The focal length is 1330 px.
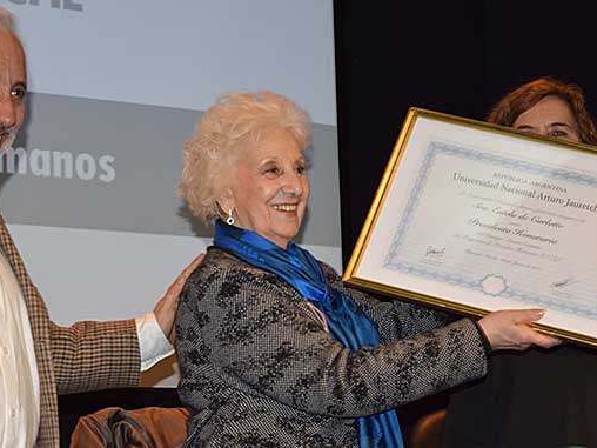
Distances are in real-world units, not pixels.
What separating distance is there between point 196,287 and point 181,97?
1.69 meters

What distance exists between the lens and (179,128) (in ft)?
14.1

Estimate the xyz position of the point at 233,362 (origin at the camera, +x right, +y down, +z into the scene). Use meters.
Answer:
(-0.13, 0.27, 2.62)

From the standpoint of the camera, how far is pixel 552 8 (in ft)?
18.3

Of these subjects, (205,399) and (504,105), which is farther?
(504,105)

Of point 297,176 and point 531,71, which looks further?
point 531,71

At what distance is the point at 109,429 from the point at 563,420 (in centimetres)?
109

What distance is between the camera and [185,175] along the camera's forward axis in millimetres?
2993

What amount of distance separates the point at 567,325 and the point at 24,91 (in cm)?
125

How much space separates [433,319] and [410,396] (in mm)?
525

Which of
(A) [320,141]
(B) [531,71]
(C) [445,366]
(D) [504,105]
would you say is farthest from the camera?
(B) [531,71]

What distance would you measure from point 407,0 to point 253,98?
251 cm

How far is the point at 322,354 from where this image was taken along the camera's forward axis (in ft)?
8.50

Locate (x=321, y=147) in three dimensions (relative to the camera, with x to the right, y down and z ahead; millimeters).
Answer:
(80, -268, 4666)

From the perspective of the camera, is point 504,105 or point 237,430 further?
point 504,105

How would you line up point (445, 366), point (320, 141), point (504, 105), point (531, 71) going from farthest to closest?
1. point (531, 71)
2. point (320, 141)
3. point (504, 105)
4. point (445, 366)

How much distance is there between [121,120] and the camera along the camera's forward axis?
417 centimetres

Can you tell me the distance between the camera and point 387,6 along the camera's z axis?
211 inches

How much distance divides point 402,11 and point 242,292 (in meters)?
2.94

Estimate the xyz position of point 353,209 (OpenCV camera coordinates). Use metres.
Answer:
(0.21, -0.05, 5.18)

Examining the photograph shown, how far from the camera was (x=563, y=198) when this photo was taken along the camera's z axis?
2.97 m

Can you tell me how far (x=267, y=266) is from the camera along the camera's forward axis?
277 cm

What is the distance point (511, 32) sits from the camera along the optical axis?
5.57 meters
